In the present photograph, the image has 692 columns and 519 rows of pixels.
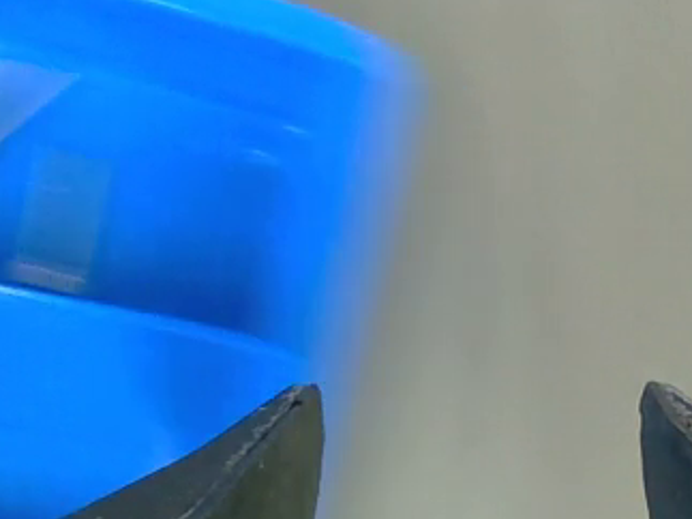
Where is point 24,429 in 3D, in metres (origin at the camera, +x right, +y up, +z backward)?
(-0.106, -0.057, -0.295)

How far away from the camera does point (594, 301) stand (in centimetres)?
32.7

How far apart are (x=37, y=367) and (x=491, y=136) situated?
7.24 inches

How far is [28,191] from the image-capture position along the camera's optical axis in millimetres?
302

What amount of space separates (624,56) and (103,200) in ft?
0.689

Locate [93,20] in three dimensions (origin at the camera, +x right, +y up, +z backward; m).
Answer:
(-0.073, 0.070, -0.262)

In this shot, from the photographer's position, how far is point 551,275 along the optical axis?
0.325 meters

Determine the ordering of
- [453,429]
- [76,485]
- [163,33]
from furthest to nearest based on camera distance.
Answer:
[453,429]
[76,485]
[163,33]

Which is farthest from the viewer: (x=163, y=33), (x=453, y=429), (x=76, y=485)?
(x=453, y=429)

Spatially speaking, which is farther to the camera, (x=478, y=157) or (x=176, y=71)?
(x=478, y=157)

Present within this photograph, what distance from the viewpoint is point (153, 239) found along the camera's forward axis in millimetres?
305

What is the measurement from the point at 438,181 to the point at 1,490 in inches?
7.32

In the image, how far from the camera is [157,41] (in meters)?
0.266

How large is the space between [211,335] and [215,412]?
2.9 cm

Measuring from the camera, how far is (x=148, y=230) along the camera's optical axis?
30.5 cm

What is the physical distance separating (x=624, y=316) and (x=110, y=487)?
0.664 feet

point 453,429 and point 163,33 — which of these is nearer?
point 163,33

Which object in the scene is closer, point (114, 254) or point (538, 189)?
point (114, 254)

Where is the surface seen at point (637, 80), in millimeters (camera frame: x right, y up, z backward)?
(121, 75, -337)

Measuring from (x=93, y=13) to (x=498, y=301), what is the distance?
0.170 meters

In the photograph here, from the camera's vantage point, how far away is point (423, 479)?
12.30 inches

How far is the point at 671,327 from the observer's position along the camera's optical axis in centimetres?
32.9

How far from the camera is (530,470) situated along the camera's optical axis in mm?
317
